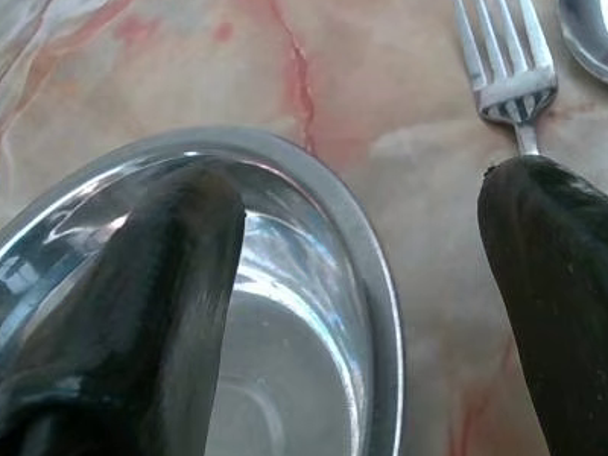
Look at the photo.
Which is farther away in this picture, the bowl @ <266, 455> or the fork @ <506, 67>?

The fork

Which is farther away in this picture, the spot at pixel <350, 43> or the spot at pixel <155, 315>?

The spot at pixel <350, 43>

Which is farther away in this picture, the spot at pixel <493, 198> or the spot at pixel <592, 47>?

The spot at pixel <592, 47>

